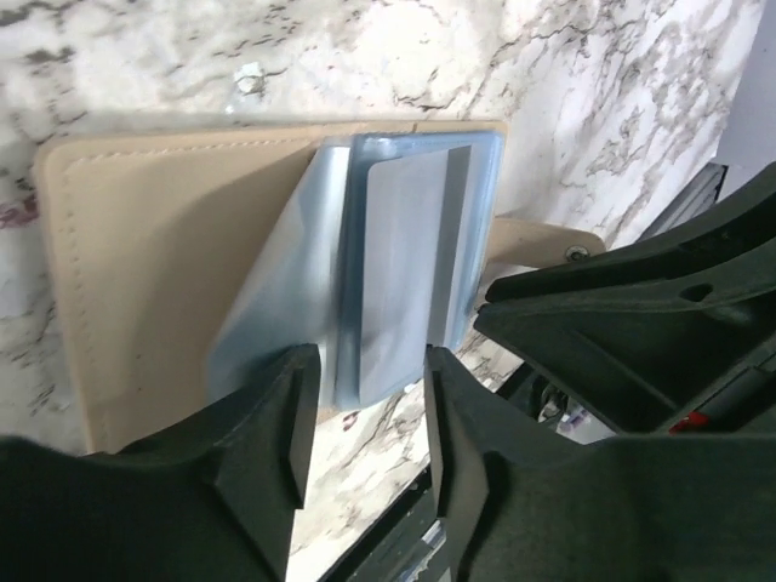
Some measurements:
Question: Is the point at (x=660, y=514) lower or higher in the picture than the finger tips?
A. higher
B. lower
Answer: B. lower

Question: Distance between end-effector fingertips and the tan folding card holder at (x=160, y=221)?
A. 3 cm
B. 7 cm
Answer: B. 7 cm

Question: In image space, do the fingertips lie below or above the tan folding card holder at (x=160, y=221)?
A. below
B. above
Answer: A. below

